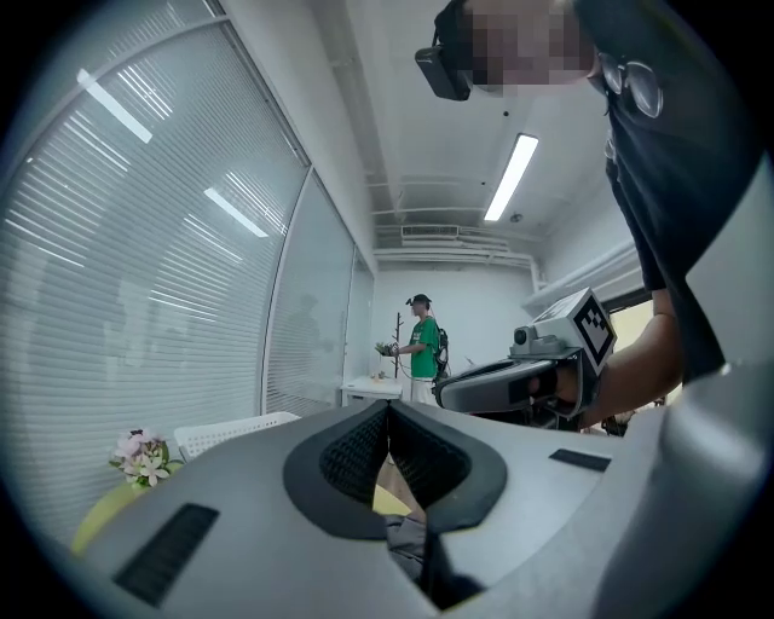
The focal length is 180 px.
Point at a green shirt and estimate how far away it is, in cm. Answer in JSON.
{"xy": [426, 331], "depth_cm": 187.5}
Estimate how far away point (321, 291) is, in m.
1.341
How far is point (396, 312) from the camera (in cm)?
303.0
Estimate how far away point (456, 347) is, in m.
2.804
